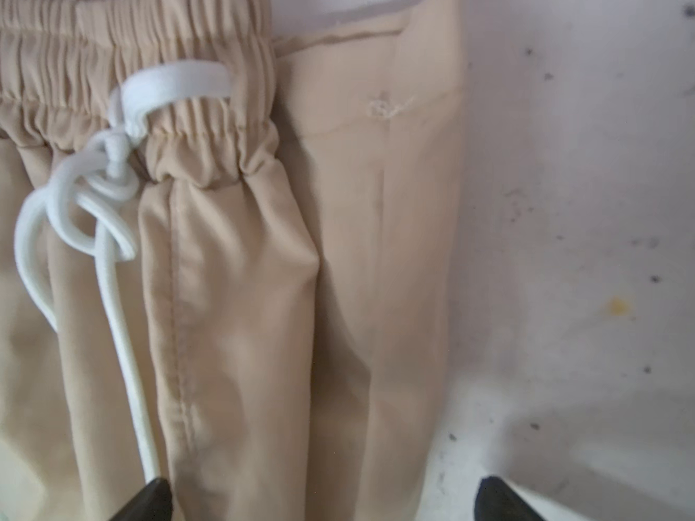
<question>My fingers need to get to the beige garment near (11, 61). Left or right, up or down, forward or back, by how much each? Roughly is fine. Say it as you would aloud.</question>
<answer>Nine centimetres left, then ten centimetres up, then six centimetres forward</answer>
